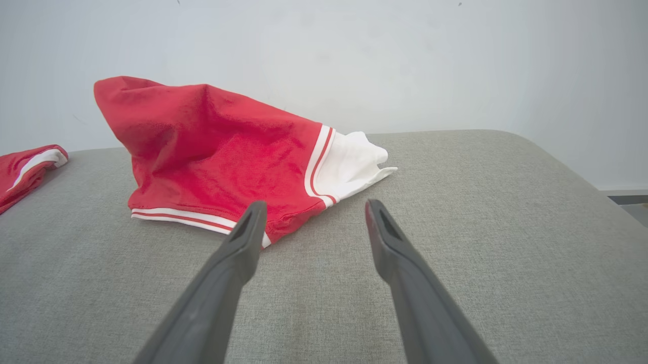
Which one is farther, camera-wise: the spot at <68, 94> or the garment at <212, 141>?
The spot at <68, 94>
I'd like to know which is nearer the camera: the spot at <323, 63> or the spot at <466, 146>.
The spot at <466, 146>
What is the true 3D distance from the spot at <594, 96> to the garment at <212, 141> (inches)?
32.7 inches
